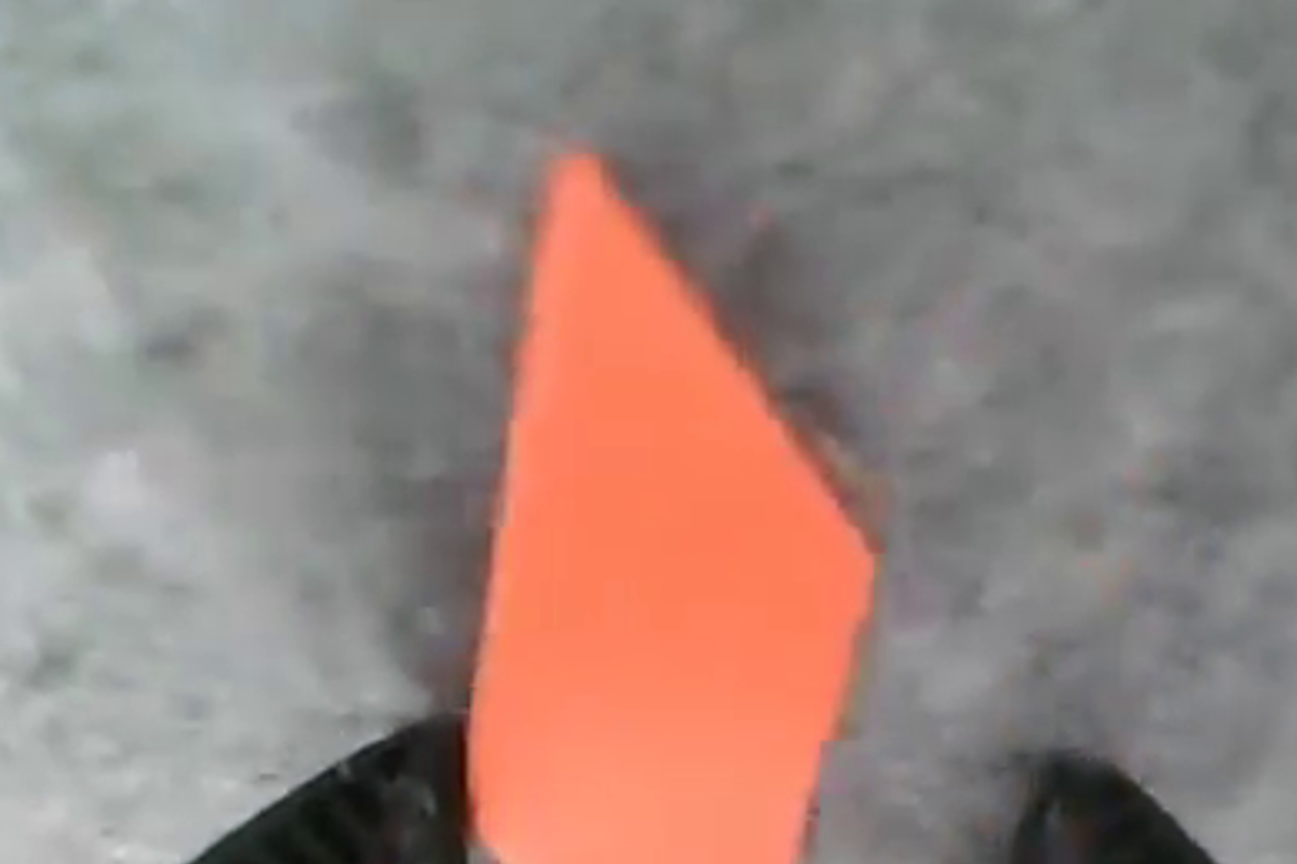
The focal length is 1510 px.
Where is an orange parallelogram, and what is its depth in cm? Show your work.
Location: (665, 598)
Edges: (489, 584), (862, 634)
Apparent size = √((862 − 489)² + (634 − 584)²) = 376 px
True size ≈ 2.7 cm
Distance = focal length × true size / apparent size = 1510 × 2.7 / 376 = 10.8 cm
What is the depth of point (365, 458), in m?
0.11
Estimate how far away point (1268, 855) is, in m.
0.12
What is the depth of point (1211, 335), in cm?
10.3
